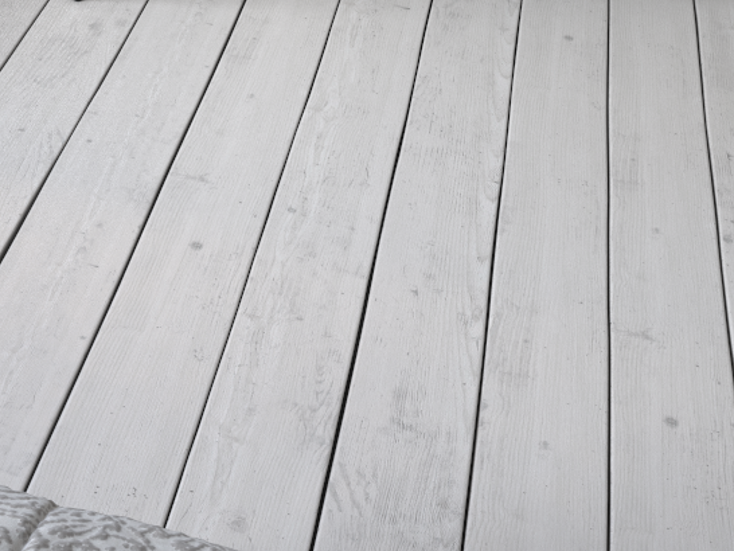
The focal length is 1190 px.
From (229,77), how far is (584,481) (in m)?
0.93

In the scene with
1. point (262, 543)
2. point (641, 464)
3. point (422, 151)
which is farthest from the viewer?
point (422, 151)

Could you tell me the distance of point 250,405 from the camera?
1558mm

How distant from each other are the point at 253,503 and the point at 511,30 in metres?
1.21

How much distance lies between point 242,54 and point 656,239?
775 millimetres

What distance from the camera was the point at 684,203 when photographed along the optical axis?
79.0 inches

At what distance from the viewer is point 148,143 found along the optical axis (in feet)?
6.22

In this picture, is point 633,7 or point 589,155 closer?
point 589,155

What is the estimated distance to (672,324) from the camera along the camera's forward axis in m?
1.80

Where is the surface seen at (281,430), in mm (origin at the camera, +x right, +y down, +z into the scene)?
(-110, 198, 1538)

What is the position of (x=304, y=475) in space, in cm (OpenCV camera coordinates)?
(-8, 25, 150)

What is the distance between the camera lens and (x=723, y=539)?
1547mm

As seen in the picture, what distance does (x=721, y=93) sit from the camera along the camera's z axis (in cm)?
226

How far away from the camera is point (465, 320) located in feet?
5.69

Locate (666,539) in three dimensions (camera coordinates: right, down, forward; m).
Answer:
(0.36, 0.32, 1.53)

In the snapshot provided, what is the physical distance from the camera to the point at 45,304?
162 centimetres

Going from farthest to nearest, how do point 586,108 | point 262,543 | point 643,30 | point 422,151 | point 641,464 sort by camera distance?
1. point 643,30
2. point 586,108
3. point 422,151
4. point 641,464
5. point 262,543

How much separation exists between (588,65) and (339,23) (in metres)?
0.47

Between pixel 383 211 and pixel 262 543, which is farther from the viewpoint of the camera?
pixel 383 211

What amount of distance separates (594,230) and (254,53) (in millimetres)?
676

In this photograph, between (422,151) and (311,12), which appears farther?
(311,12)

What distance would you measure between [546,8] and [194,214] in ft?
3.14

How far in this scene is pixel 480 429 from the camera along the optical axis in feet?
5.27
